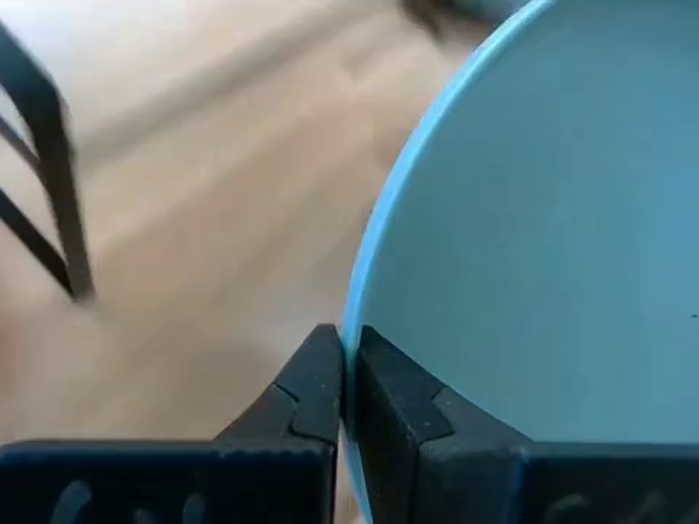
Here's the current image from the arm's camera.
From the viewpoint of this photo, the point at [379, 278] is 11 cm away.
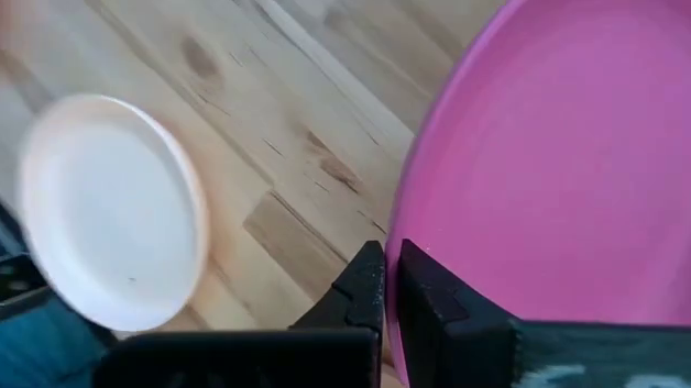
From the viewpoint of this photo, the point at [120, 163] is 29 cm away.
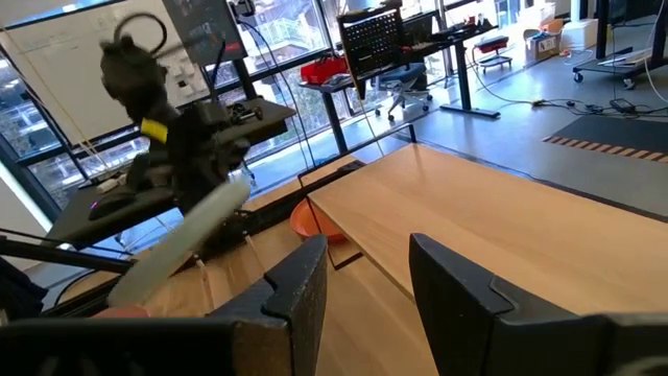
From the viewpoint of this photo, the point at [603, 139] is 238 cm away.
